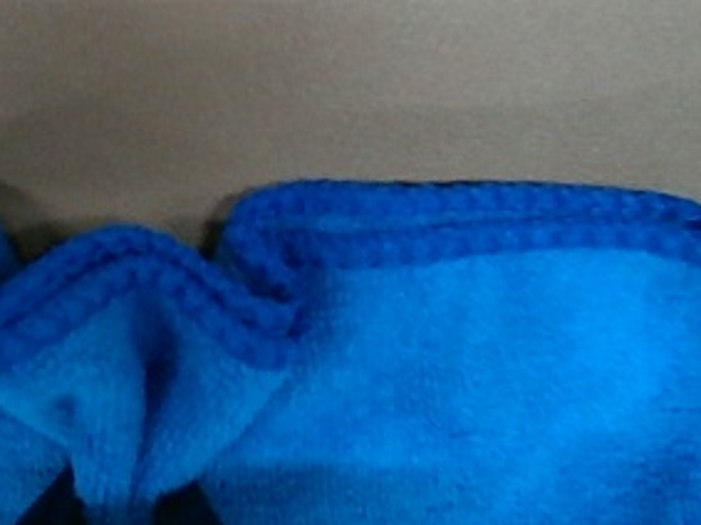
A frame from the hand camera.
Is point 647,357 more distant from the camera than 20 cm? No
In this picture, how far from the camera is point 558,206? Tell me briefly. Approximately 14.5 cm.
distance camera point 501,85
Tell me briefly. About 14.1 cm.
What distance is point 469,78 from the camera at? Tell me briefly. I'd estimate 14.0 cm.
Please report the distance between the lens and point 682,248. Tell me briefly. I'd say 14.8 cm.
